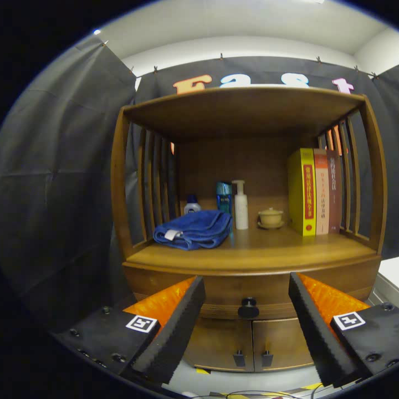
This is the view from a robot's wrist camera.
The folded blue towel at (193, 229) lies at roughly 17 inches from the camera.
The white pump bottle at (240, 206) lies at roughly 24 inches from the camera.
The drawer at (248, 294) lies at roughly 11 inches from the camera.
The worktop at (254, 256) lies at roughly 13 inches from the camera.
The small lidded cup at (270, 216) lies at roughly 21 inches from the camera.
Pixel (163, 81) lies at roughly 43 inches from the camera.
